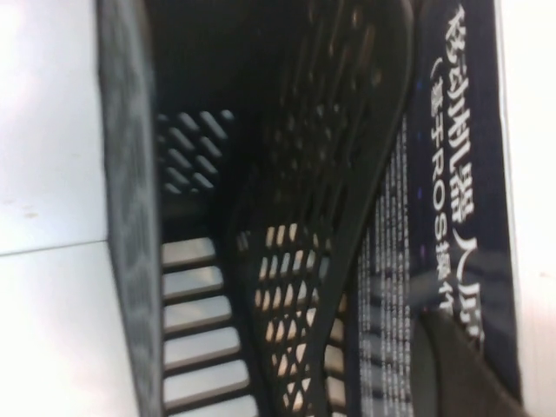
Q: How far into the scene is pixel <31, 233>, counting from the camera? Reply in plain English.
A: Roughly 395 millimetres from the viewpoint.
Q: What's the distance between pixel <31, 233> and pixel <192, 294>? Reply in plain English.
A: About 129 millimetres.
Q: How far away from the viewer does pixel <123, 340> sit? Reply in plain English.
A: The camera is 391 millimetres from pixel <123, 340>.
